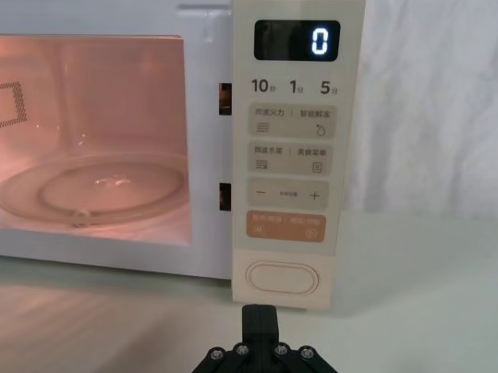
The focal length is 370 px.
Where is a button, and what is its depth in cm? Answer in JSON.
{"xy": [266, 276], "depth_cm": 29.4}
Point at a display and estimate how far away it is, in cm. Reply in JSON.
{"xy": [309, 41], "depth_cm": 22.6}
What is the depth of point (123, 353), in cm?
27.0
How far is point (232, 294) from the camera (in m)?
0.307
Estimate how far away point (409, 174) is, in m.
0.570
